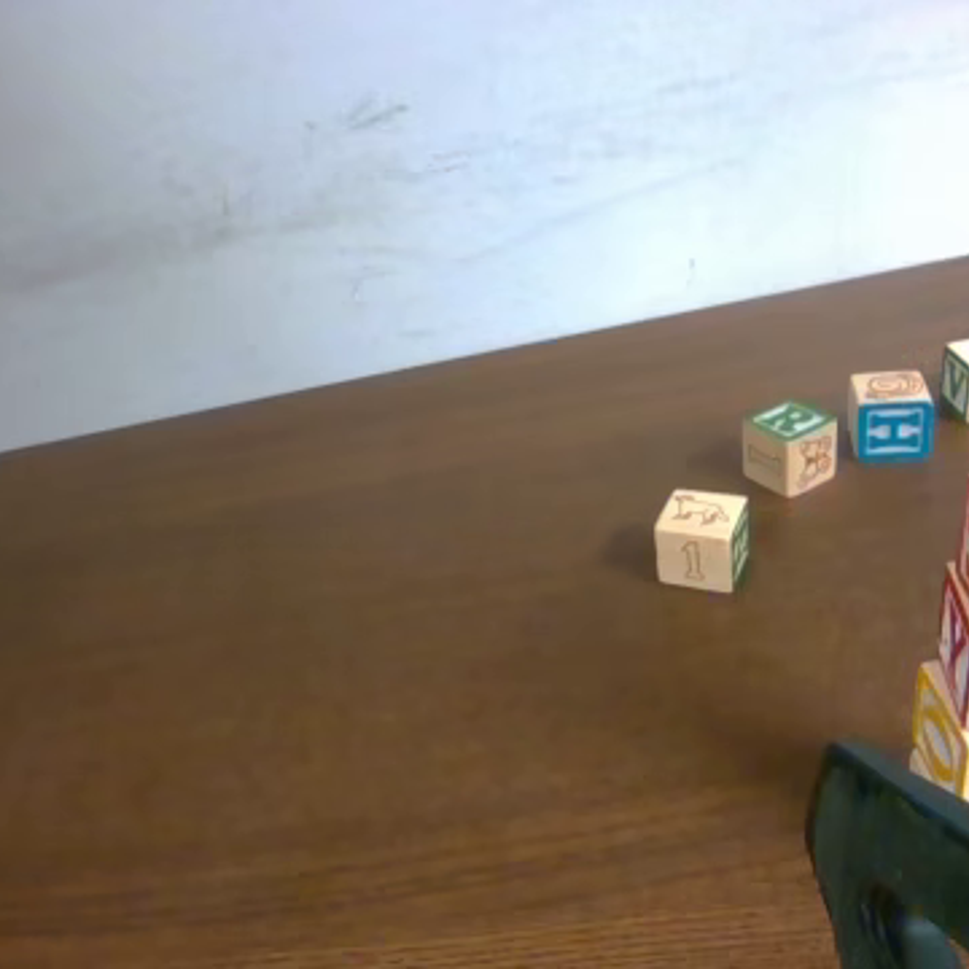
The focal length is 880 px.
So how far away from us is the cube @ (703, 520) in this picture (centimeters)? Looks like 35.2 centimeters.
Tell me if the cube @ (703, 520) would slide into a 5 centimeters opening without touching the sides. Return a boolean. True
